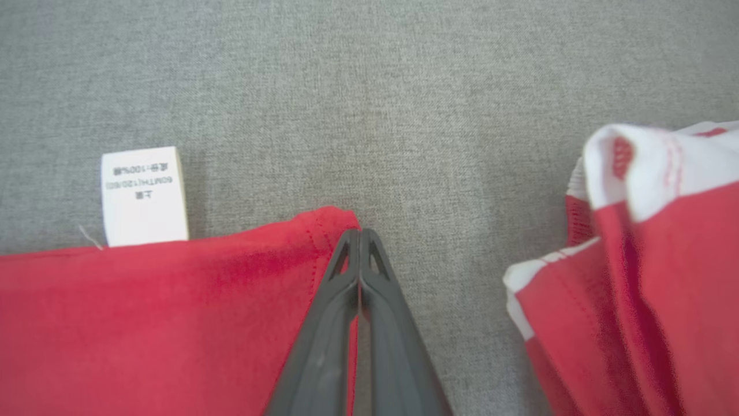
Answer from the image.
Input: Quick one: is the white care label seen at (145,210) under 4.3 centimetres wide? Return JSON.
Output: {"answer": true}
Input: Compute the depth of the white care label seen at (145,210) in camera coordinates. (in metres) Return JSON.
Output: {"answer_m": 0.101}
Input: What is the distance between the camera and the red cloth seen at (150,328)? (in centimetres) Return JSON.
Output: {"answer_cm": 10.0}
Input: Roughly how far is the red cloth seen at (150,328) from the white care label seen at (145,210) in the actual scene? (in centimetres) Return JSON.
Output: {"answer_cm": 4.3}
